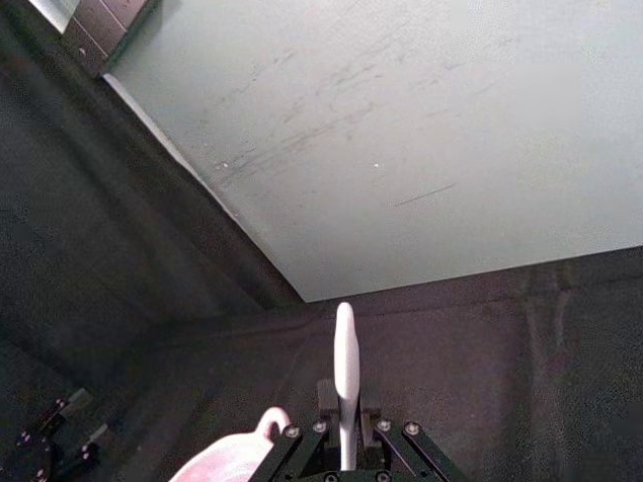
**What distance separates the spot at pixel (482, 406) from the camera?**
29.6 cm

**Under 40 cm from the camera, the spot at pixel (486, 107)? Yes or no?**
no

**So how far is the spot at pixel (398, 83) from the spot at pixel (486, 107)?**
13.8 cm

